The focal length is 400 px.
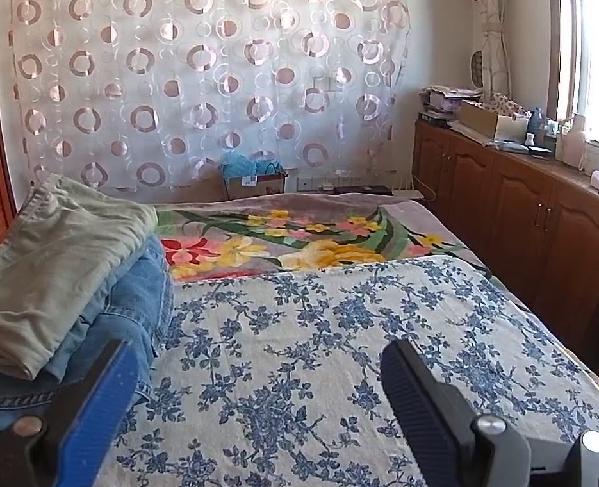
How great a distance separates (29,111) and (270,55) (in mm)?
1400

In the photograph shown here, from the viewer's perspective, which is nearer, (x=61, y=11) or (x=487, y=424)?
(x=487, y=424)

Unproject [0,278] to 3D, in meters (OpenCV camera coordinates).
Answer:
(-0.273, 0.033, 0.284)

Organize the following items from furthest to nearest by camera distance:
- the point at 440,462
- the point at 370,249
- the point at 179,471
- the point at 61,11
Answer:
the point at 61,11, the point at 370,249, the point at 179,471, the point at 440,462

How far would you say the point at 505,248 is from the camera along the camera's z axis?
1667 mm

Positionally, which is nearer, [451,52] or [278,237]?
[278,237]

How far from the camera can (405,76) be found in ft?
7.147

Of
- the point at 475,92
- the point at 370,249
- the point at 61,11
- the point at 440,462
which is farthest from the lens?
the point at 475,92

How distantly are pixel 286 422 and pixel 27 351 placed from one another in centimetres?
22.7

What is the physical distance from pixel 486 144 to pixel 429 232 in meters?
0.705

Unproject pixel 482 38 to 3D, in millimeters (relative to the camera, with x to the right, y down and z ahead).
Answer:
(1115, -1195, 1925)

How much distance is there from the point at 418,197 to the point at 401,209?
2.648 ft

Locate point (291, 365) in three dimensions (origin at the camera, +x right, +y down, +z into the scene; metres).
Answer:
(-0.007, 0.128, 0.400)

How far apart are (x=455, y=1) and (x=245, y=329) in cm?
252.4

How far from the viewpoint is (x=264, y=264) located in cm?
115.3

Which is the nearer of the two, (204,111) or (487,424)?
(487,424)

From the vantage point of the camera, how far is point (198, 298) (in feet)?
1.646

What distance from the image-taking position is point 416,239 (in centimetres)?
132.4

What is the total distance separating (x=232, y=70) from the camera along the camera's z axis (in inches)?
77.26

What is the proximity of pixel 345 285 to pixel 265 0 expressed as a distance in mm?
1883

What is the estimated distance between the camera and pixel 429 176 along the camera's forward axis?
2269 mm

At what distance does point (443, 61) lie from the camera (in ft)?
7.187

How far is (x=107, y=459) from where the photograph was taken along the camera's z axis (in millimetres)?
270
